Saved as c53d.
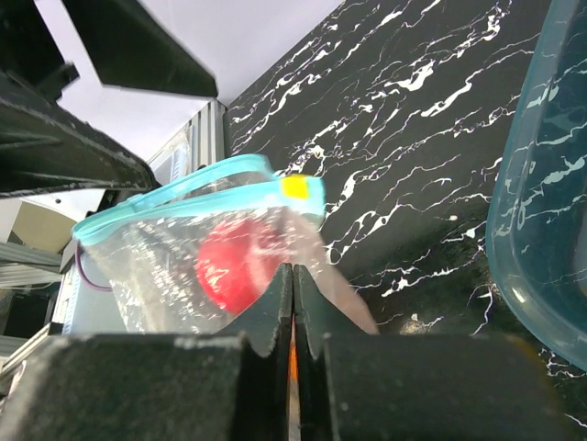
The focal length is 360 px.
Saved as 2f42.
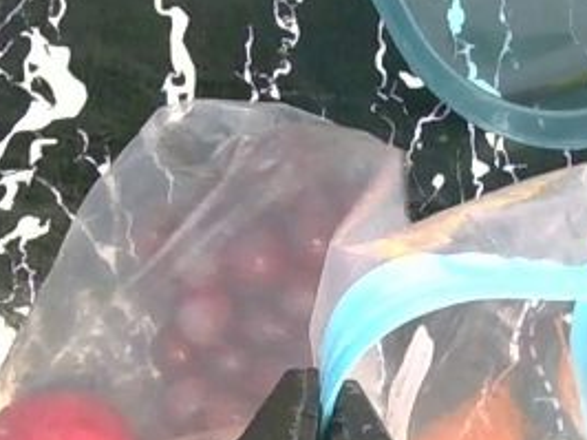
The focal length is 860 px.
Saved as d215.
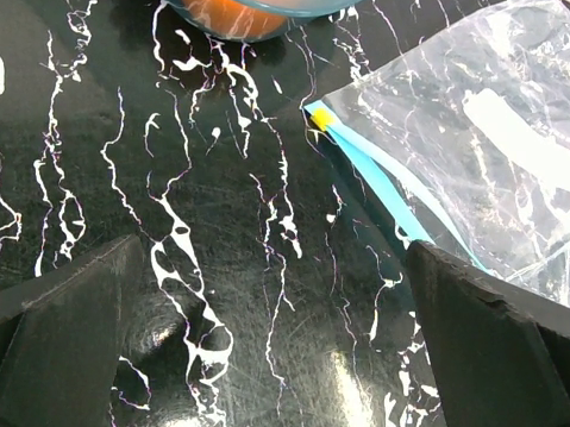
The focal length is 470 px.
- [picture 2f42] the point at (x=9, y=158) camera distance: 0.368 m
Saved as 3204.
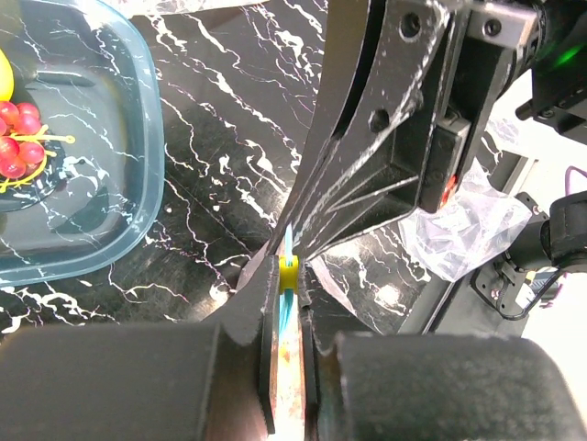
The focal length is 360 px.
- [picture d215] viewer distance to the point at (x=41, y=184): 0.232 m
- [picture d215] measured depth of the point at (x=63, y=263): 0.227 m
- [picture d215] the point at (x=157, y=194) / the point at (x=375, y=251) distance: 0.145 m
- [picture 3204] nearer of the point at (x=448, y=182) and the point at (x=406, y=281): The point at (x=448, y=182)
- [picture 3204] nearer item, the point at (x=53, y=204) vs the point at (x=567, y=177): The point at (x=53, y=204)
